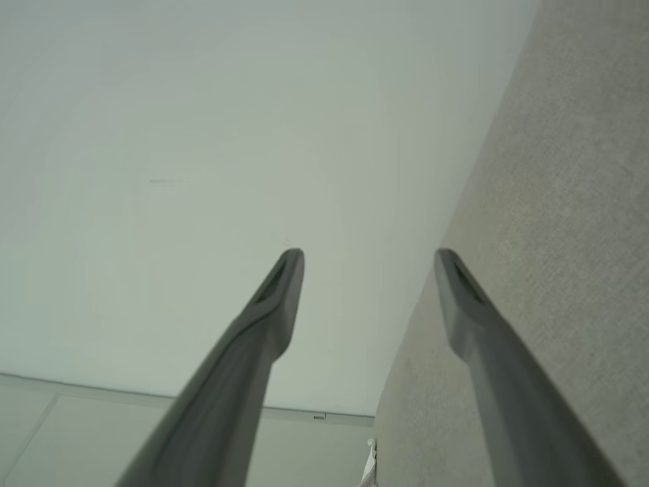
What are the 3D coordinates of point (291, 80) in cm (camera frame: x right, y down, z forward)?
(-5.2, -26.1, 53.1)

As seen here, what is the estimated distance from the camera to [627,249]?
0.14 meters

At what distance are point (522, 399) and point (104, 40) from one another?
712 millimetres

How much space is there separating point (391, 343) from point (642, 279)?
2.493ft

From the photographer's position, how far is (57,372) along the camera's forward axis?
1104 millimetres

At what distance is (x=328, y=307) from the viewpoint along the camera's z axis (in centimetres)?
80.7

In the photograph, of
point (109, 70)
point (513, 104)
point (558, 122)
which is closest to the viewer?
point (558, 122)

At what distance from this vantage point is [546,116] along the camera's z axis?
0.756 ft

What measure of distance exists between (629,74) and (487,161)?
0.18 meters

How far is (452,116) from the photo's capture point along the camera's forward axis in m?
0.52

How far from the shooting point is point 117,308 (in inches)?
35.52

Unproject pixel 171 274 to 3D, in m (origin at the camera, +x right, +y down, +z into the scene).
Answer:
(-0.353, 0.072, 0.810)

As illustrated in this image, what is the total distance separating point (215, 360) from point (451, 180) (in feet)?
1.92

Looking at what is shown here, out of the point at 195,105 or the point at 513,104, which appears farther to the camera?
the point at 195,105

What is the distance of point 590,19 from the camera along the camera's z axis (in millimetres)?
196

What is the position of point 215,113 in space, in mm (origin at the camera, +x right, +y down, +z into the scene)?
(-185, -223, 582)

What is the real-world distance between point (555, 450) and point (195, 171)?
0.68 meters

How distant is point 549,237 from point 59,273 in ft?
3.35

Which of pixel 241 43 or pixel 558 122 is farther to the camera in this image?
pixel 241 43

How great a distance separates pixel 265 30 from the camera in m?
0.50

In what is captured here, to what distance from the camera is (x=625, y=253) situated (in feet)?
0.48

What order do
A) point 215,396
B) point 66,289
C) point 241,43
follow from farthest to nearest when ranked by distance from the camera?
point 66,289 > point 241,43 > point 215,396

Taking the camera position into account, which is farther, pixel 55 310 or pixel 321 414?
pixel 321 414
